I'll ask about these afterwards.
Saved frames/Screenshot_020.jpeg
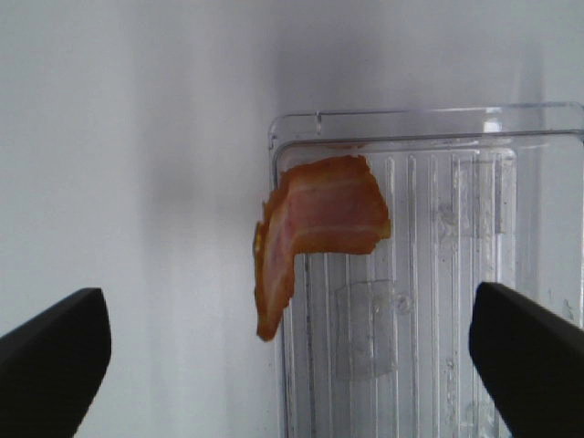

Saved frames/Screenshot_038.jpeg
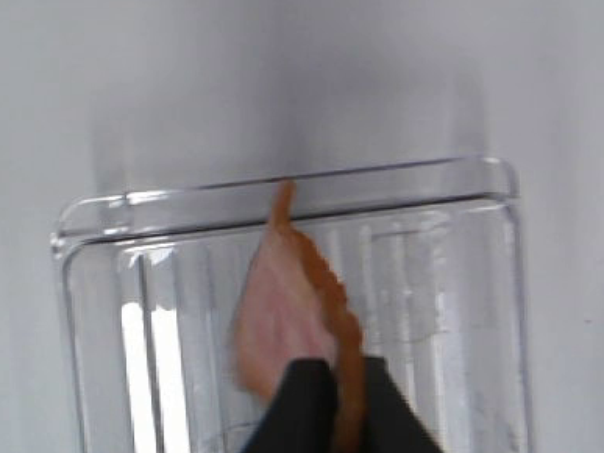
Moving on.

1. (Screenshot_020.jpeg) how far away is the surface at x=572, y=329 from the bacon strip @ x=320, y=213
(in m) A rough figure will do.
From the bacon strip @ x=320, y=213 to the surface at x=572, y=329 it is 0.14 m.
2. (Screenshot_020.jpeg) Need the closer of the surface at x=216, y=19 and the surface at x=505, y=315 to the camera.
Of the two, the surface at x=216, y=19 and the surface at x=505, y=315, the one nearest the camera is the surface at x=505, y=315.
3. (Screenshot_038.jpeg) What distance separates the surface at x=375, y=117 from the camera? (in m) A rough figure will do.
From the look of it, the surface at x=375, y=117 is 0.27 m from the camera.
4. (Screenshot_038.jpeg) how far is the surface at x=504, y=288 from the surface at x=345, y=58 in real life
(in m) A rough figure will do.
Going straight from the surface at x=345, y=58 to the surface at x=504, y=288 covers 0.10 m.
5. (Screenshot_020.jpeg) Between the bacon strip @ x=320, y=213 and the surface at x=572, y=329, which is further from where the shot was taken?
From the camera's viewpoint, the farther of the surface at x=572, y=329 and the bacon strip @ x=320, y=213 is the bacon strip @ x=320, y=213.
